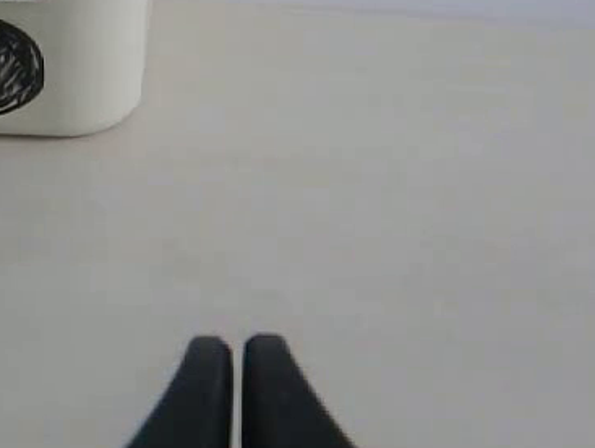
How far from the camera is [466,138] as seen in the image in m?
0.518

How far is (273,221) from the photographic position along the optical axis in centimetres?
43.0

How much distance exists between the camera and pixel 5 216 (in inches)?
16.10

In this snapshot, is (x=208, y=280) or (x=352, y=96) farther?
(x=352, y=96)

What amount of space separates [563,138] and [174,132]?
0.252 meters

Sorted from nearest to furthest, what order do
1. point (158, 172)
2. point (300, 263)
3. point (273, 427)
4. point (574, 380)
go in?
point (273, 427) → point (574, 380) → point (300, 263) → point (158, 172)

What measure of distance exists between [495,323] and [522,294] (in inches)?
1.13

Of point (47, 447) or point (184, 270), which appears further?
point (184, 270)

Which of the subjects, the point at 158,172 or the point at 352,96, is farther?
the point at 352,96

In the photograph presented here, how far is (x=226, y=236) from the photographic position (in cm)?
41.6

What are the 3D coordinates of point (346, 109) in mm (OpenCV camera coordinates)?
(32, -76, 531)

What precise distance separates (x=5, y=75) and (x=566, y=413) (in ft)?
1.072

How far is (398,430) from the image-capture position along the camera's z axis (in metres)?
0.336

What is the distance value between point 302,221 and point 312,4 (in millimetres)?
285

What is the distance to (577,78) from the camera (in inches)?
23.71

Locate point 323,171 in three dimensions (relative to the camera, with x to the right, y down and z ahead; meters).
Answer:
(0.015, -0.031, 0.473)

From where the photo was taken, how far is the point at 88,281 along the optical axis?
0.380 meters

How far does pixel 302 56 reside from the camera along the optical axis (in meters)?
0.586

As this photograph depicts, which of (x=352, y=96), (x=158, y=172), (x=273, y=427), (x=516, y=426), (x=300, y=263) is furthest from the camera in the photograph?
(x=352, y=96)

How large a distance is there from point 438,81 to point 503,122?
0.199ft

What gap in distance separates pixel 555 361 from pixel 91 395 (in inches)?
8.13

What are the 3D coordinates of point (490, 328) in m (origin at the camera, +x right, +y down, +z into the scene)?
(0.091, 0.049, 0.388)

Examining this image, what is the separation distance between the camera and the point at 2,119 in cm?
45.0
